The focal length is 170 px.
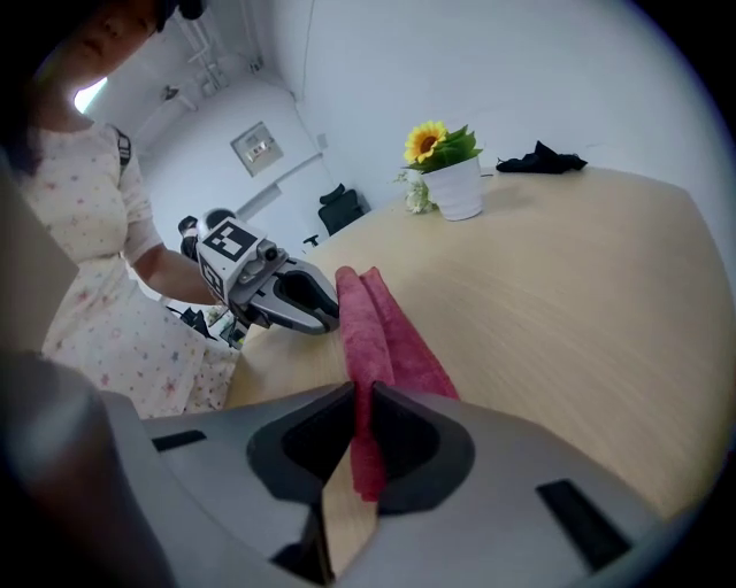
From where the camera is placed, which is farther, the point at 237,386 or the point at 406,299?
the point at 237,386

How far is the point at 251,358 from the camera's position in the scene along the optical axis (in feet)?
0.92

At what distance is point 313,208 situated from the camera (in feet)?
6.63

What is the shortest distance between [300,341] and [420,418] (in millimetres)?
216

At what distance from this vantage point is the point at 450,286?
0.18 meters

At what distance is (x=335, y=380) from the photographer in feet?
0.53

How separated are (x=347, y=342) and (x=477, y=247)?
204 mm

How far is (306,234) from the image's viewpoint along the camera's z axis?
2.14 metres

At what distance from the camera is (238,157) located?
1.50m

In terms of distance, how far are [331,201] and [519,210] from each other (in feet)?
6.90

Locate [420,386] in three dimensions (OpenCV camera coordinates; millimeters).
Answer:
(42, 70, 125)

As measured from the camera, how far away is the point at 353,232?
0.58 metres

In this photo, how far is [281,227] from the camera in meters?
2.03

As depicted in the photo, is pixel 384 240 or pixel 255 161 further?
pixel 255 161

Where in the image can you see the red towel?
[385,323]

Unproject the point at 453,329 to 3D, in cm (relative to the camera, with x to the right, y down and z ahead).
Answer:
(7.6, 2.8, 14.1)

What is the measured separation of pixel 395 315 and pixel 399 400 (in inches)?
4.17

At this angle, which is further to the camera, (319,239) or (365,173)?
(319,239)
